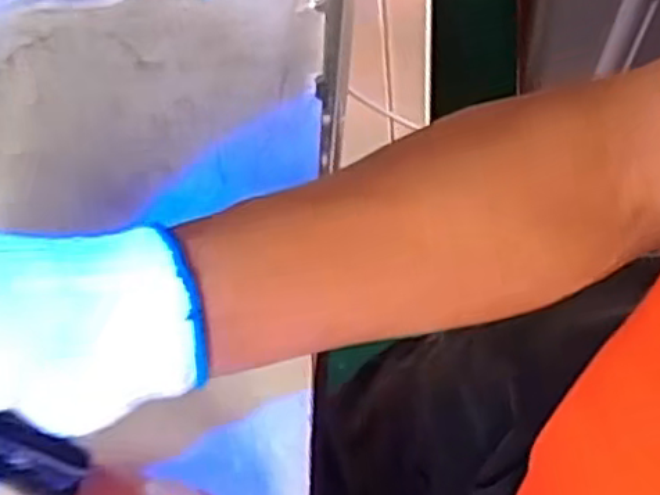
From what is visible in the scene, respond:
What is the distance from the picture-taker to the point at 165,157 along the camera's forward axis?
481 mm

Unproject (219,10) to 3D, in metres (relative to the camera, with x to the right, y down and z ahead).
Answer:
(-0.065, -0.140, 0.516)

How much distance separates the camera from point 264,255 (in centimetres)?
33.8

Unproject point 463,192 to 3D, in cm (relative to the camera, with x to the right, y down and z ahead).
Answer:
(5.6, -2.3, 35.7)

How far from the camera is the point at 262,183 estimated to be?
18.46 inches

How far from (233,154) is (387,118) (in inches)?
14.44

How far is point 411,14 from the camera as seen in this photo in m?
0.765

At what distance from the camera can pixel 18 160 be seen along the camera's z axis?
1.600 feet

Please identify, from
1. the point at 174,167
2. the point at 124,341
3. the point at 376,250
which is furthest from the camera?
the point at 174,167

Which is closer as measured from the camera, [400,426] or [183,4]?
[183,4]

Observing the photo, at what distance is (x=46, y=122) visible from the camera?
0.492 m

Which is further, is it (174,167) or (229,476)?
(174,167)

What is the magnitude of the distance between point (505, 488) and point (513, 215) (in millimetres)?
251

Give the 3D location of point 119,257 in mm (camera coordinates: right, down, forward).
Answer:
(-73, 3, 311)

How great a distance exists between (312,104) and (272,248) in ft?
0.561

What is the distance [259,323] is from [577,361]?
232 millimetres

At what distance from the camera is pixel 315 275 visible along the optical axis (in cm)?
34.7

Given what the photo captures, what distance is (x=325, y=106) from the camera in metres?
0.492

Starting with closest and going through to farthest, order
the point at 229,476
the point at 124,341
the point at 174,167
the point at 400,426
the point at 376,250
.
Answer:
the point at 124,341, the point at 376,250, the point at 229,476, the point at 174,167, the point at 400,426

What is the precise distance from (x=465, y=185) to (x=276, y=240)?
0.269 feet

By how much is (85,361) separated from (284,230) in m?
0.087

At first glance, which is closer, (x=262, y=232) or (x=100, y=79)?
(x=262, y=232)

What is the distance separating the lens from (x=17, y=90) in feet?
1.644
